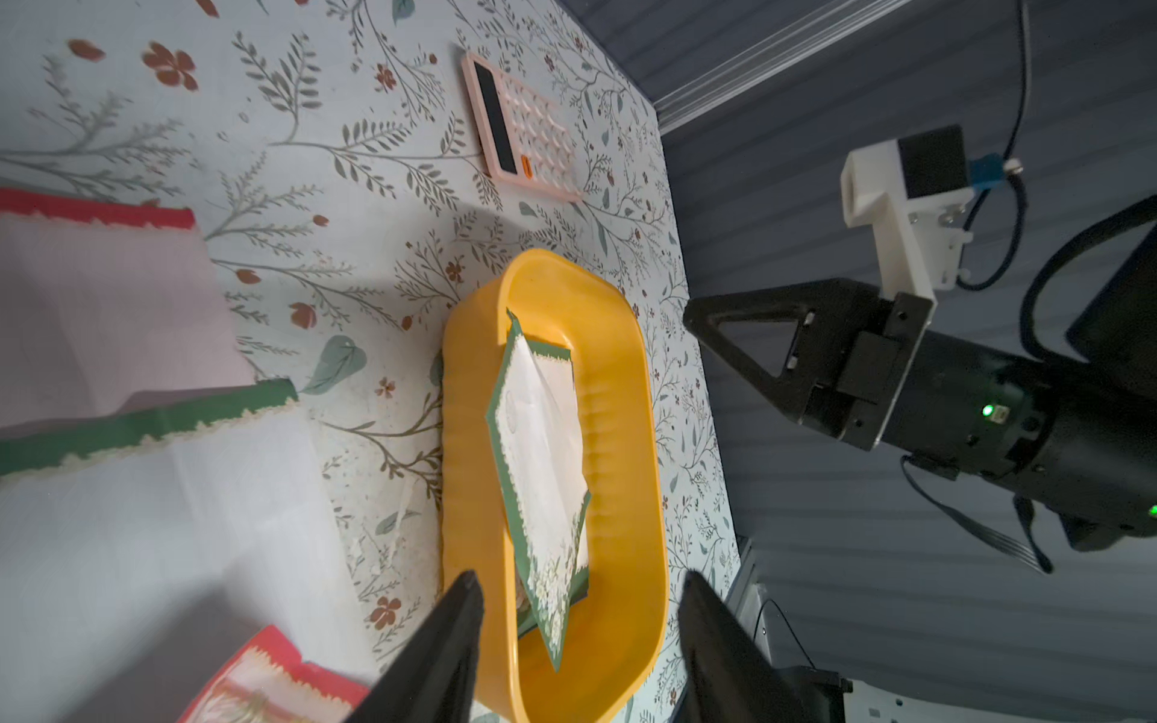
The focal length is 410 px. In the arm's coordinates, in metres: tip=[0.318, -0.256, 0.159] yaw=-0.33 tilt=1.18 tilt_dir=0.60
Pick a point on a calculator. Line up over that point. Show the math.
Calculator: at (528, 144)
Spot straight below the gripper: (306, 562)
Error right in the image: about 0.094 m
Error up in the image: about 0.282 m
Image right, in the arm's axes = (cos(yaw), sin(yaw)) = (cos(-0.33), sin(-0.33)) = (0.946, -0.324)
Image up, in the arm's axes = (-sin(yaw), cos(yaw)) = (0.324, 0.946)
Move = error right * image right + error up * image up = 0.094 * (0.946, -0.324) + 0.282 * (0.324, 0.946) = (0.180, 0.236) m
Goal = tip + move = (0.318, -0.256) + (0.180, 0.236) = (0.498, -0.020) m
Length of the move = sqrt(0.180^2 + 0.236^2) = 0.297 m
Lined up to begin with (within 0.02 m)? 0.297 >= 0.02, so no
